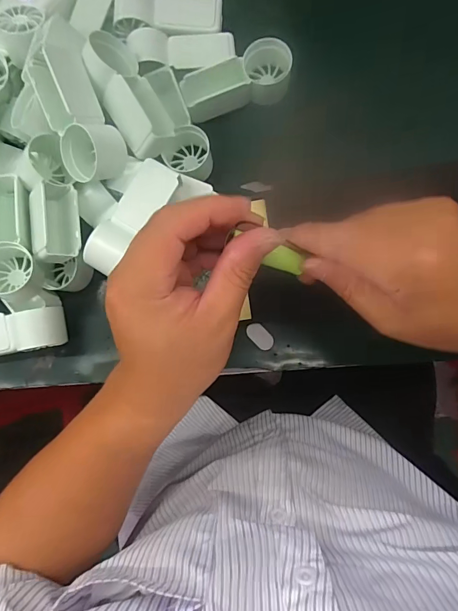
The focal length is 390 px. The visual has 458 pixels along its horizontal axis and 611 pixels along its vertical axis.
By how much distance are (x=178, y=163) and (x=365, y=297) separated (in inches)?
8.54

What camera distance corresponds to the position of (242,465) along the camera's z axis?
315mm

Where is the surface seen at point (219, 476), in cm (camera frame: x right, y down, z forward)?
(-0.7, 13.7, 31.3)

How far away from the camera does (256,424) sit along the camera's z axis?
385 mm

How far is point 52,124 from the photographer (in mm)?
287

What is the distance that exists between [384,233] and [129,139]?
0.212 meters

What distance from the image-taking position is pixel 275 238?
19.9cm

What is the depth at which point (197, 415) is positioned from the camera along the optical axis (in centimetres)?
46.8

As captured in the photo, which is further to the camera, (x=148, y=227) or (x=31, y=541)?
(x=31, y=541)

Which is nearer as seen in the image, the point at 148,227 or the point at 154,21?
the point at 148,227

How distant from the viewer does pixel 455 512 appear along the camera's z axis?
31.3 cm

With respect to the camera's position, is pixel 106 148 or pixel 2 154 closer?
pixel 106 148

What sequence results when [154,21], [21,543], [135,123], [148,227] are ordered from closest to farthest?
[148,227]
[21,543]
[135,123]
[154,21]

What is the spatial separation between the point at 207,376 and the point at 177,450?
28.2cm

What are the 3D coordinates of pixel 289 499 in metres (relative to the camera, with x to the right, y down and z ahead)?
(0.045, 0.146, 0.295)

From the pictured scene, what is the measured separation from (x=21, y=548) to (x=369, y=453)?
27.8cm

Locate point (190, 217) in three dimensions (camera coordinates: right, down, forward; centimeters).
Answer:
(-1.8, -4.1, 18.5)

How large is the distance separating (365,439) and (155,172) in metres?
0.297

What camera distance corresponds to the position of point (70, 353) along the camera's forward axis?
1.128 ft

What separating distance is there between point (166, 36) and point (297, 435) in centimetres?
36.8

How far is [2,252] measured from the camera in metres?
0.304

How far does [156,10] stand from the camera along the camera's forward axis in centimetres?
33.6

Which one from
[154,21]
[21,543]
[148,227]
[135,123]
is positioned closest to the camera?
[148,227]
